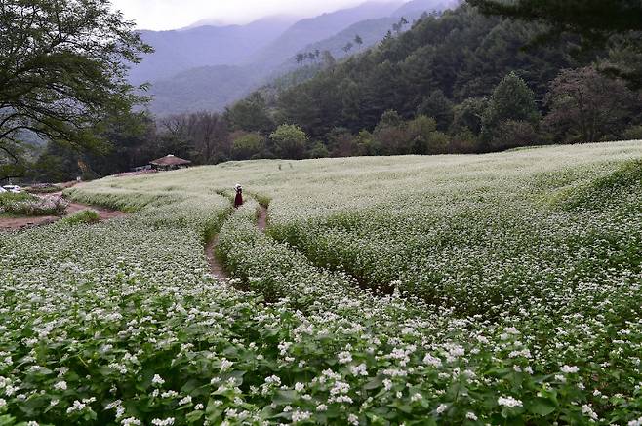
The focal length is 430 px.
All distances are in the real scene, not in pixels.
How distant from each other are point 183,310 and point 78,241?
13.5 m

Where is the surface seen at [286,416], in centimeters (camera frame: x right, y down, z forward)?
(-25, 147, 311)

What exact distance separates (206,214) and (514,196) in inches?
575

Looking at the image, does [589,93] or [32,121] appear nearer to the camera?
[32,121]

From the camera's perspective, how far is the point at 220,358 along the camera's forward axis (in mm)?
4289

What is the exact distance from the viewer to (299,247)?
15789mm

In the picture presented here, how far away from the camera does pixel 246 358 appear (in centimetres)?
416

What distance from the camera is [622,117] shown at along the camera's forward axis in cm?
5528

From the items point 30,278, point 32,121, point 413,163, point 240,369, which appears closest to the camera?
point 240,369

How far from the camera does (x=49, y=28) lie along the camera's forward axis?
61.6 ft

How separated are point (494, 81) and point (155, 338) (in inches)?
3353

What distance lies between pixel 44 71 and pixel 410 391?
2153 centimetres

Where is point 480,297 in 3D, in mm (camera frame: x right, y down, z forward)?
(3336, 1775, 9008)

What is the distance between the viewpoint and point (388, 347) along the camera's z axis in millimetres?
4613

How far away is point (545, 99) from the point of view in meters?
63.5

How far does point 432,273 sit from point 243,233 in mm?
8892

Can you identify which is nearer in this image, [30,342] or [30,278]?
[30,342]

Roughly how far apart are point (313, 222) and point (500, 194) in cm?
795

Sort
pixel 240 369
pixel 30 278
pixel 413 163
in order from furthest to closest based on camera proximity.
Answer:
1. pixel 413 163
2. pixel 30 278
3. pixel 240 369

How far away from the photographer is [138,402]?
3680mm

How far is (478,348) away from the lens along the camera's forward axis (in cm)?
443

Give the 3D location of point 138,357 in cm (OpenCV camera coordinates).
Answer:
(-185, 146, 435)

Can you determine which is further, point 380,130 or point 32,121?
point 380,130
